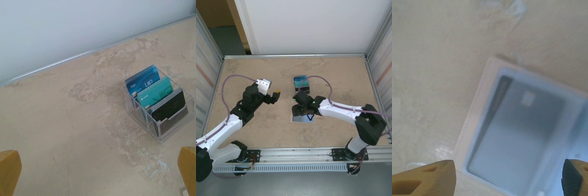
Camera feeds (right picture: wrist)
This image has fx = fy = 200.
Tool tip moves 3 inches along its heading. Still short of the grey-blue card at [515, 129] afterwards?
Nope
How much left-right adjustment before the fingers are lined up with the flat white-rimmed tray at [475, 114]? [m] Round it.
I need to move sideways to line up with the flat white-rimmed tray at [475, 114], and the move is 0.03 meters to the left.
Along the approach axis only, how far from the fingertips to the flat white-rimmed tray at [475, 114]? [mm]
Measured along the approach axis, the fingertips are short of the flat white-rimmed tray at [475, 114] by 77 millimeters.
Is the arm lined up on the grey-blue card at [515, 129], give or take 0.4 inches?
Nope
